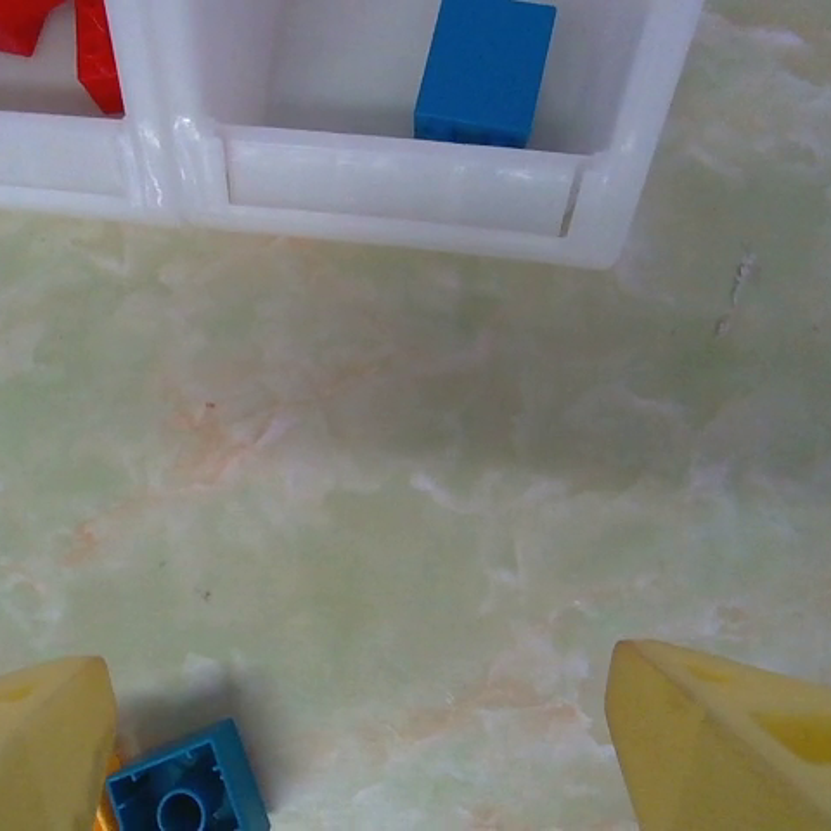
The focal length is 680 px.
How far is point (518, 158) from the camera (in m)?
0.167
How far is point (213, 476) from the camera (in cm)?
20.9
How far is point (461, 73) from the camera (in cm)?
18.3
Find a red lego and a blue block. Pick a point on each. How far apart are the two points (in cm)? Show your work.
Red lego: at (96, 68), depth ≈ 21.0 cm
Blue block: at (489, 51), depth ≈ 18.3 cm
Gap across the image ≈ 11.8 cm
Depth gap = 21.0 - 18.3 = 2.7 cm
Total distance = √(gap across the image² + depth gap²) = √(11.8² + 2.7²) = 12.1 cm
